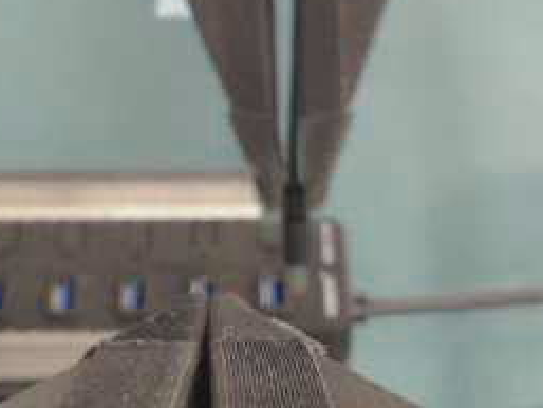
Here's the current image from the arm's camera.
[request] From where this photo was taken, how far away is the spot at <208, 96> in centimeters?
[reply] about 53.0 cm
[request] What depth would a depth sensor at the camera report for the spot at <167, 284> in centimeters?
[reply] about 40.6 cm
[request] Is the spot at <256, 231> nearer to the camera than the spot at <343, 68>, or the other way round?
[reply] the spot at <343, 68>
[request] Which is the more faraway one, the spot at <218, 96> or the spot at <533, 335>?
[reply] the spot at <218, 96>
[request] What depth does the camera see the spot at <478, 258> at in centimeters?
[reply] about 47.7 cm
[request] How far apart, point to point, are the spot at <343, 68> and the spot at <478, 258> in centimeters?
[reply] about 17.8 cm
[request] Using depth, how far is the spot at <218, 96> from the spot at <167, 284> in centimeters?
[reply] about 14.1 cm
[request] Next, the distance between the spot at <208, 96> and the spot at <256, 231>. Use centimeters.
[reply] about 12.2 cm
